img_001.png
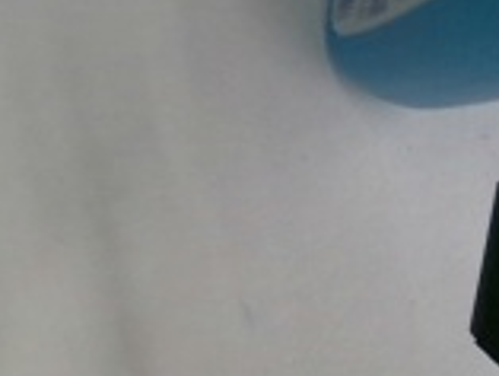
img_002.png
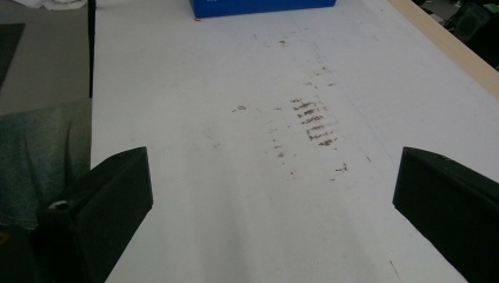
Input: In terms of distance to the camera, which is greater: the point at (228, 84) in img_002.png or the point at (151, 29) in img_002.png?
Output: The point at (151, 29) in img_002.png.
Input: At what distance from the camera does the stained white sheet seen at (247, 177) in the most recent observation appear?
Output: About 24.9 cm.
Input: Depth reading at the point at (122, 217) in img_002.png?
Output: About 7.2 cm.
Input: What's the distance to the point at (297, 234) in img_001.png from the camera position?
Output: About 22.7 cm.
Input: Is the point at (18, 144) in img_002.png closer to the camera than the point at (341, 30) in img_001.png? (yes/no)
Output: No.
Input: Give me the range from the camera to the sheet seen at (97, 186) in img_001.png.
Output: About 21.2 cm.
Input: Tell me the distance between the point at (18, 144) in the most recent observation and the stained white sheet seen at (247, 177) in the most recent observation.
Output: About 33.0 cm.
